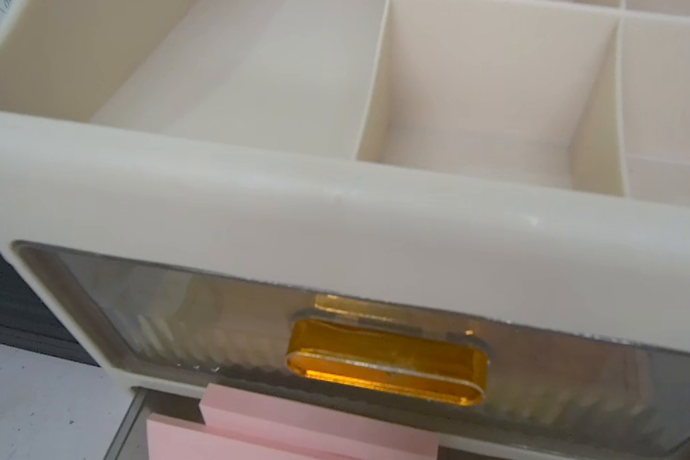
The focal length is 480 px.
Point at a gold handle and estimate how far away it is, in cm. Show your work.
Pixel: (379, 360)
Edges: (290, 344), (486, 379)
Apparent span = √((486 - 290)² + (379 - 344)²) = 199 px
True span ≈ 4.8 cm
Depth = focal length · true span / apparent span = 480 · 4.8 / 199 = 11.6 cm
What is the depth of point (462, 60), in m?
0.13
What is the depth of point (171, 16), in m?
0.16
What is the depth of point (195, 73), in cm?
15.3
